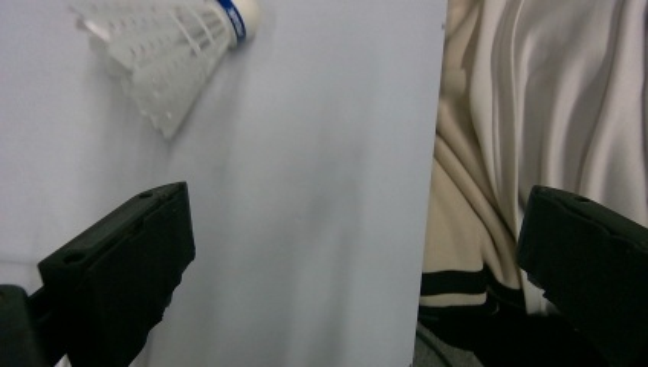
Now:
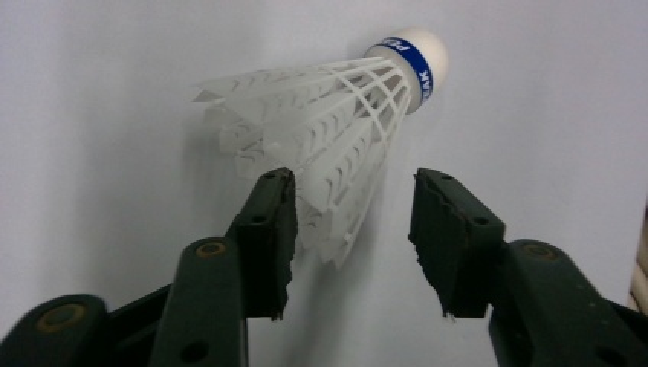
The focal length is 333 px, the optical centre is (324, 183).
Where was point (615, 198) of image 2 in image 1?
[413, 113]
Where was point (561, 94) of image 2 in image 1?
[365, 38]
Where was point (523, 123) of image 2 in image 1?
[337, 58]
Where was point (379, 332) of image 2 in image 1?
[233, 212]
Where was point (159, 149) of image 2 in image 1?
[67, 75]
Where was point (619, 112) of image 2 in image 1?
[410, 51]
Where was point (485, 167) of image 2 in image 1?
[309, 90]
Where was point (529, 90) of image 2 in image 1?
[340, 36]
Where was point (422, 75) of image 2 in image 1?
[232, 12]
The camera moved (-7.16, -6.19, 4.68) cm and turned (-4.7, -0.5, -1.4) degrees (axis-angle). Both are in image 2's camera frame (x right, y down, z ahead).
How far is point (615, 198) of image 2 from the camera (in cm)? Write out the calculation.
In image 1: (413, 113)
Lens distortion: small
Without the rotation = (413, 113) rotated by (4.7, 0.5, 1.4) degrees = (420, 86)
Parallax in x = 420 − 615 = -195 px
Pixels from centre = 420 − 324 = 96 px
Depth = (focal length × move right − pixels from centre × move ahead) ÷ parallax = (333 × (-7.16) − 96 × 4.68) ÷ (-195) = (-2384.28 − 449.28) ÷ (-195) = -2833.56 ÷ (-195) = 14.5 cm
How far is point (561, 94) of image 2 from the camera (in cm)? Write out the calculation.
In image 1: (365, 38)
Lens distortion: small
Without the rotation = (365, 38) rotated by (4.7, 0.5, 1.4) degrees = (374, 5)
Parallax in x = 374 − 561 = -187 px
Pixels from centre = 374 − 324 = 50 px
Depth = (focal length × move right − pixels from centre × move ahead) ÷ parallax = (333 × (-7.16) − 50 × 4.68) ÷ (-187) = (-2384.28 − 234) ÷ (-187) = -2618.28 ÷ (-187) = 14.0 cm
